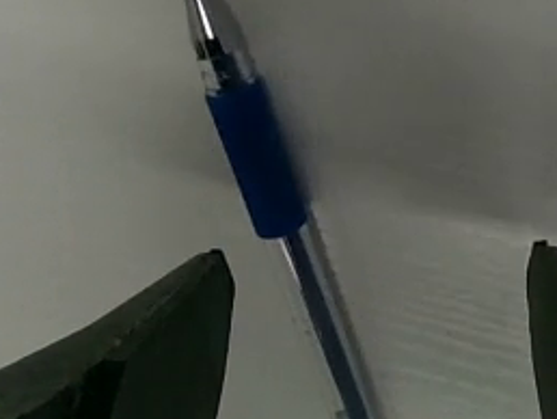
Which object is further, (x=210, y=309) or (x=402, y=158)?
(x=402, y=158)

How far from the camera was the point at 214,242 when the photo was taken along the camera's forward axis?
0.605ft

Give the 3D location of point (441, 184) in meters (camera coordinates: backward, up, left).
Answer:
(-0.161, 0.005, -0.031)

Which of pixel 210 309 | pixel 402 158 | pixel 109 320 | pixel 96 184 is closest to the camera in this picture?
pixel 109 320

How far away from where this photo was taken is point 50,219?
0.196 metres

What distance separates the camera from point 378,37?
5.97 inches

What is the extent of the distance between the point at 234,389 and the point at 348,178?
2.50 inches

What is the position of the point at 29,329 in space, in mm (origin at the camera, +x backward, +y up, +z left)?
(-214, -28, 58)

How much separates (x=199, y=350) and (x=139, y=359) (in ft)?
0.091

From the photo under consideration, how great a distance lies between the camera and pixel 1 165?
193mm

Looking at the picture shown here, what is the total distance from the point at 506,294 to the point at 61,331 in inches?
4.14

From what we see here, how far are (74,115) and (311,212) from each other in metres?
0.053

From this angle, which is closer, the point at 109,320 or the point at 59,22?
the point at 109,320

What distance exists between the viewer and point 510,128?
151 millimetres

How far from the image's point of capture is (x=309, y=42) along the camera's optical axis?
156 mm

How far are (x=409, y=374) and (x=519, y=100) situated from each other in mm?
68

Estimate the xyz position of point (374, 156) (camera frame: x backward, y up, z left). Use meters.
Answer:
(-0.163, 0.010, -0.019)

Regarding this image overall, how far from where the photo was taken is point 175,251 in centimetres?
18.9

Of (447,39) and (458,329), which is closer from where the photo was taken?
(447,39)

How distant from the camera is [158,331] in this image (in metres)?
0.110

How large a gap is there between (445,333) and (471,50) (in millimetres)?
62

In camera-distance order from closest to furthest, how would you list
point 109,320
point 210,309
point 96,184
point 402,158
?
point 109,320 < point 210,309 < point 402,158 < point 96,184

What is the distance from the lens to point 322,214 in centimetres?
17.3
